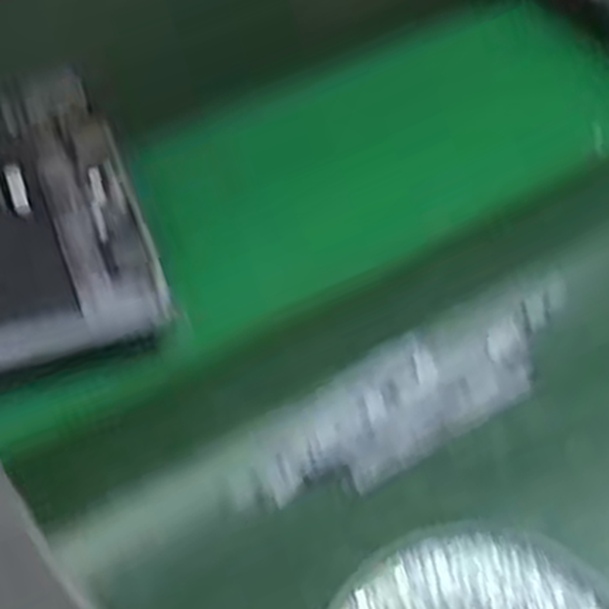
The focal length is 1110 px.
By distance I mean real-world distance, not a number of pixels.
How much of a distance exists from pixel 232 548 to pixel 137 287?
0.379 feet

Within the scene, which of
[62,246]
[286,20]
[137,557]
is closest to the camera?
[137,557]

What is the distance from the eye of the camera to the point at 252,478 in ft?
1.38

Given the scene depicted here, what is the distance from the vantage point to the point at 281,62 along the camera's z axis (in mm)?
1123

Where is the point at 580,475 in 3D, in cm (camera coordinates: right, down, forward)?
(10.9, 6.7, 42.8)

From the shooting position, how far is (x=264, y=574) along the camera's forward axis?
1.329ft

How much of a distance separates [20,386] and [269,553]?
111mm

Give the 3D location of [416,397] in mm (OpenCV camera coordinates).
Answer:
(45, 38, 444)

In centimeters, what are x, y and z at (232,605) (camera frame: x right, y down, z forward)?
(-2.5, 10.7, 39.6)

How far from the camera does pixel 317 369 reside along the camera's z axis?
443 millimetres

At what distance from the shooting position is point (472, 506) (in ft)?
1.39

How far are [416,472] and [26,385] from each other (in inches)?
5.94

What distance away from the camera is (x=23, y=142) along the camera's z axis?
0.51 meters

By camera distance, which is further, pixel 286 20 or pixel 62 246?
pixel 286 20

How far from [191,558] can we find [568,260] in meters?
0.21

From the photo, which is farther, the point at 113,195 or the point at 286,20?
the point at 286,20

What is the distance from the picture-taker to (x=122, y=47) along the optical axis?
117.4 cm

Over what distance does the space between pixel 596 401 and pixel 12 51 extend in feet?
2.97

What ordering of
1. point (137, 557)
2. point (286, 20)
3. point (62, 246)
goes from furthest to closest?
point (286, 20)
point (62, 246)
point (137, 557)

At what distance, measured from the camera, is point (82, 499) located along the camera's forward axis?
402 mm

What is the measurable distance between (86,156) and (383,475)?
0.651 feet

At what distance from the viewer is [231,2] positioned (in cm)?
112.8

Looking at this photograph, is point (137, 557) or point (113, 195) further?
point (113, 195)
